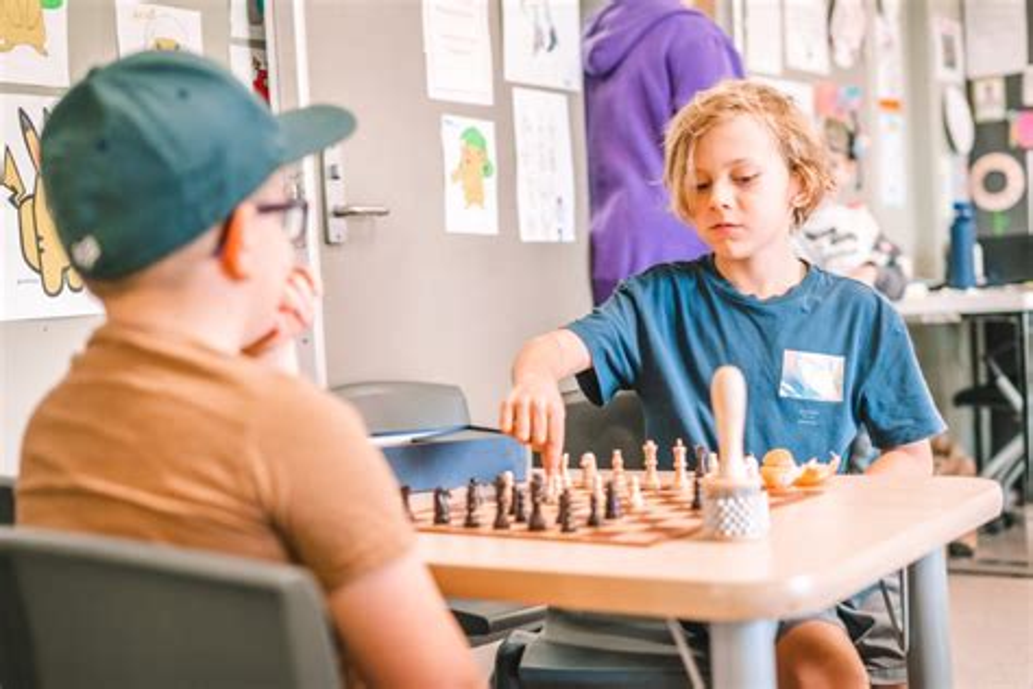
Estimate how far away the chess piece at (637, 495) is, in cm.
148.7
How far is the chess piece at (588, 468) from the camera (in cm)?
165.6
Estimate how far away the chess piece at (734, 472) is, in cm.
123.4
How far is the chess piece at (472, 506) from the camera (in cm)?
143.5
